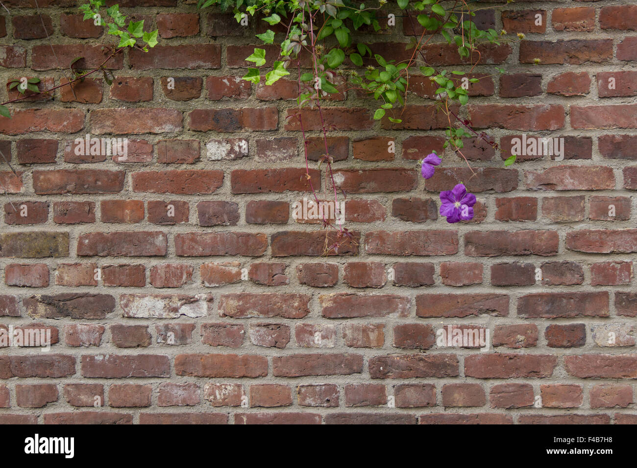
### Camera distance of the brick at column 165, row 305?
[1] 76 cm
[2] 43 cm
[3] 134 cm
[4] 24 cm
3

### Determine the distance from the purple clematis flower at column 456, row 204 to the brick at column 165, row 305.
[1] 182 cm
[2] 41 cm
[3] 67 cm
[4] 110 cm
3

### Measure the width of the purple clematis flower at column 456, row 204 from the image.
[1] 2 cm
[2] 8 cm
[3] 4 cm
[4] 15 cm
2

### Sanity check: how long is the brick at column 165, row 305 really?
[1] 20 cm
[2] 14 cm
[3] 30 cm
1

